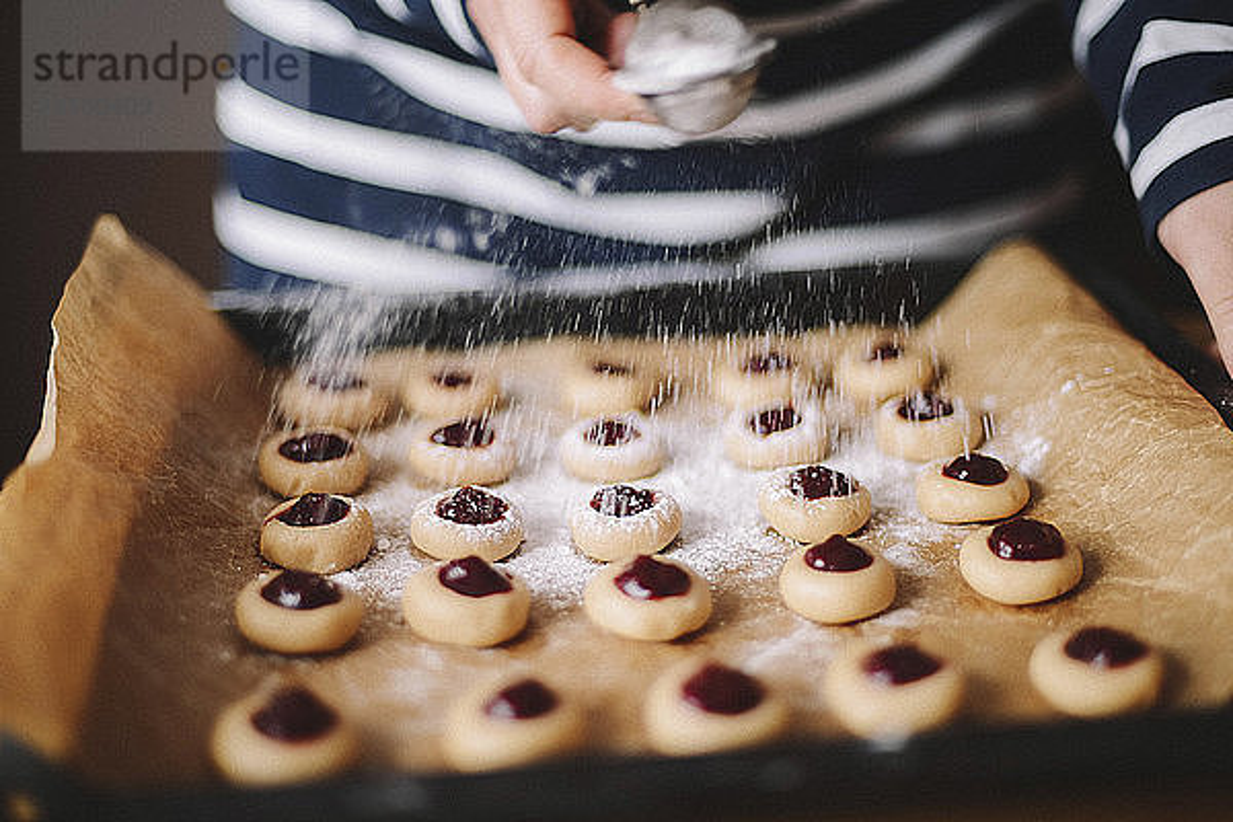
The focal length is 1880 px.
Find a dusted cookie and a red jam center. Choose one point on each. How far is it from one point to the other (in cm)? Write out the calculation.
Dusted cookie: at (282, 738), depth ≈ 53.2 cm
Red jam center: at (294, 716), depth ≈ 53.6 cm
Difference in the image plane ≈ 0.6 cm
Depth difference = 53.6 - 53.2 = 0.4 cm
Total distance = √(difference in the image plane² + depth difference²) = √(0.6² + 0.4²) = 0.7 cm
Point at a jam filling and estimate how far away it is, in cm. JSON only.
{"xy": [722, 691], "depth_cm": 54.7}
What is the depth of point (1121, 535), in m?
0.64
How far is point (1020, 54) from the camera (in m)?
0.79
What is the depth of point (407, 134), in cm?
77.3
